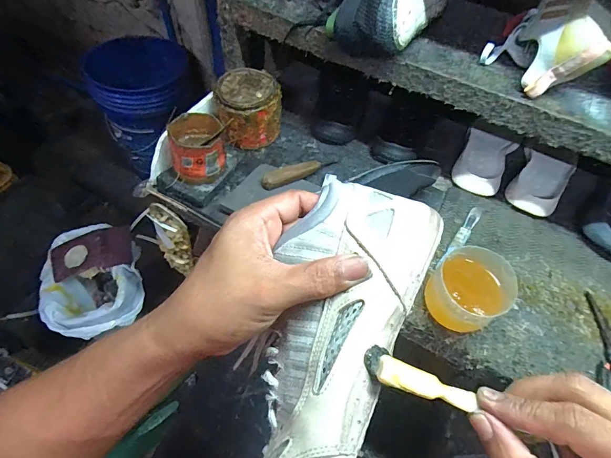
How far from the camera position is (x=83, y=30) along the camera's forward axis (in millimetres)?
1252

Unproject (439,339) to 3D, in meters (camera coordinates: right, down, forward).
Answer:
(0.176, 0.145, 0.475)

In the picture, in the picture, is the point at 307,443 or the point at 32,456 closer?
the point at 307,443

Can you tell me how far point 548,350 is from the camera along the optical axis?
0.46 meters

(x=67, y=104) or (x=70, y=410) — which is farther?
(x=67, y=104)

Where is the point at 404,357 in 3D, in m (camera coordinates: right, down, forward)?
(0.144, 0.187, 0.526)

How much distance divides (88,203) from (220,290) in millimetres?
1213

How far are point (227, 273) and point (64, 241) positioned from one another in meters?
0.87

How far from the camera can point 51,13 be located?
4.034 feet

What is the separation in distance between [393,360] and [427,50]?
1.478 feet

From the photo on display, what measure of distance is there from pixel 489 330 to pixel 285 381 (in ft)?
1.16

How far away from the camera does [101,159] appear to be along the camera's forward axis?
1229 mm

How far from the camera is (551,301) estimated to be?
495 millimetres

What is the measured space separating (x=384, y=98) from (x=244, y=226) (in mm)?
572

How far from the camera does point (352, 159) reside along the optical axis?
63.9 cm

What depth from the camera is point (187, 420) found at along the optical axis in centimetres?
49.1

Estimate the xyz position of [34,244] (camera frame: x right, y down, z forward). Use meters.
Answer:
(-0.812, 0.047, 1.084)

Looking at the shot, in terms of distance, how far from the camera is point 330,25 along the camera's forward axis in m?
0.46

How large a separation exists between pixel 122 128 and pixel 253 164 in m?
0.69

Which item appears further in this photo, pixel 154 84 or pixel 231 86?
pixel 154 84

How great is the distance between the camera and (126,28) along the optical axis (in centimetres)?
119.7

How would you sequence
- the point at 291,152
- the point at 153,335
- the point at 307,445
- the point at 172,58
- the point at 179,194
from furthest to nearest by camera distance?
the point at 172,58
the point at 291,152
the point at 179,194
the point at 153,335
the point at 307,445

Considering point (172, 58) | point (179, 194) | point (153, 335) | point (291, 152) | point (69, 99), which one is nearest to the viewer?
point (153, 335)
